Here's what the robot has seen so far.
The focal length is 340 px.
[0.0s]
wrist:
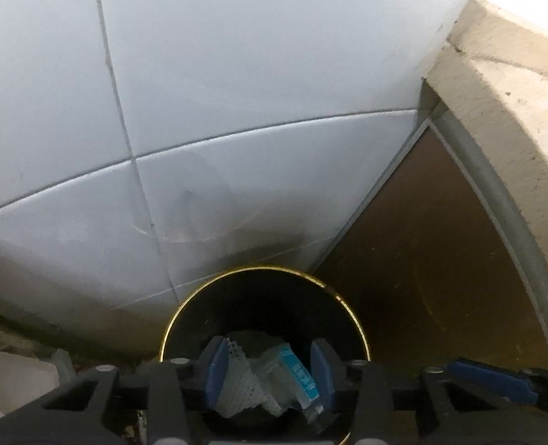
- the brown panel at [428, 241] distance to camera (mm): 300
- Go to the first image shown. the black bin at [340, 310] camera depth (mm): 367
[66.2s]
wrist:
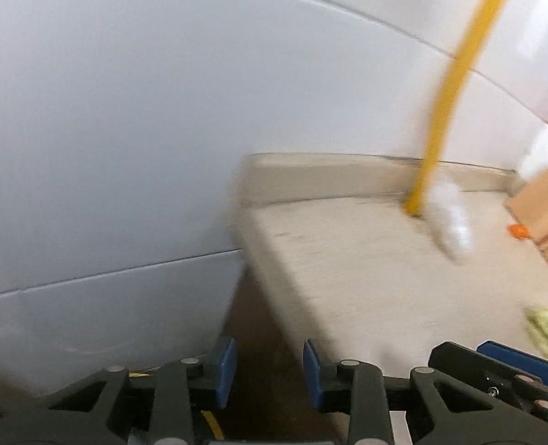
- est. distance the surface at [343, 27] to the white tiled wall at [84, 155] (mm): 197
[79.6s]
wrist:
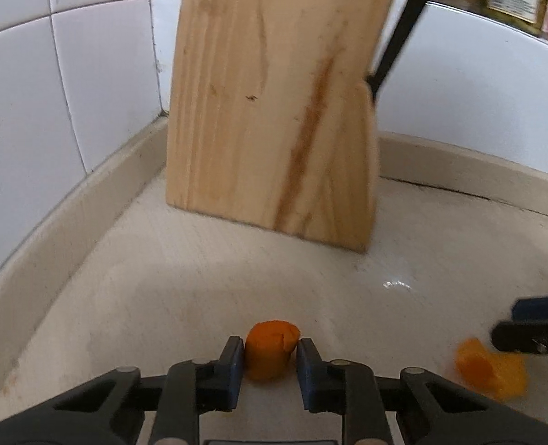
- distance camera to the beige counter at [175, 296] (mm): 190
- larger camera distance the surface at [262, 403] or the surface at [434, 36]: surface at [434, 36]
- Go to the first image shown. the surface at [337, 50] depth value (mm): 173
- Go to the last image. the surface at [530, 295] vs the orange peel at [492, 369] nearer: orange peel at [492, 369]
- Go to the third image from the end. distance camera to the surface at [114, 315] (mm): 382
